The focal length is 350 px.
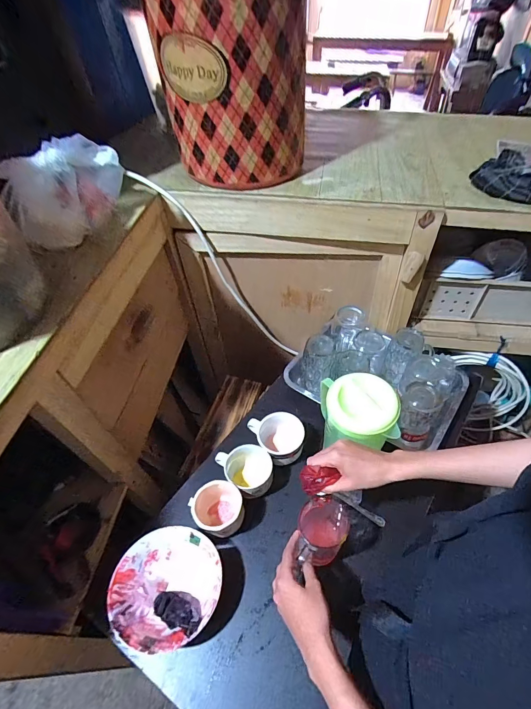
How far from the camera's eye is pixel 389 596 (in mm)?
490

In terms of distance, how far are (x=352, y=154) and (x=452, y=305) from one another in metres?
0.462

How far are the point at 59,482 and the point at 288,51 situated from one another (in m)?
0.893

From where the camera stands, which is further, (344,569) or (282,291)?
(282,291)

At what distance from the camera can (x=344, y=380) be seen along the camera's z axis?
0.526 m

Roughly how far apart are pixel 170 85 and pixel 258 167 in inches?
8.02

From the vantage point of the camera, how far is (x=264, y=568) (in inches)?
20.90

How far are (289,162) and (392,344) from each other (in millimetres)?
444

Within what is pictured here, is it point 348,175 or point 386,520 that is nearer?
point 386,520

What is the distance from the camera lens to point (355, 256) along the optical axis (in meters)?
0.823

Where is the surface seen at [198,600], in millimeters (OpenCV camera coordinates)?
(-98, 372, 501)

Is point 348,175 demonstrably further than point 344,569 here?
Yes

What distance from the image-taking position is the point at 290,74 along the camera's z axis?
2.242ft

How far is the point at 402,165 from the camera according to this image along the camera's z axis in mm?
861

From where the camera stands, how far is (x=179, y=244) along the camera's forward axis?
86.8 cm

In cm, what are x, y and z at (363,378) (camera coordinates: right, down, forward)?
(15.6, 4.1, 52.8)

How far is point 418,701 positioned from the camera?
29.0 centimetres

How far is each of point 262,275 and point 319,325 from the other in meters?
0.216

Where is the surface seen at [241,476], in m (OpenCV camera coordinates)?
(-0.042, 0.233, 0.637)

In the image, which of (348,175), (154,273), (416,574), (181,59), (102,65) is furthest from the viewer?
(102,65)

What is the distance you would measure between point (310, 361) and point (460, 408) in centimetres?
32.9

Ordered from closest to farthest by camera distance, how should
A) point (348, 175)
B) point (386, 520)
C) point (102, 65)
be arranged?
point (386, 520)
point (348, 175)
point (102, 65)

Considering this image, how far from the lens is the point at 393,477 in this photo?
436 millimetres
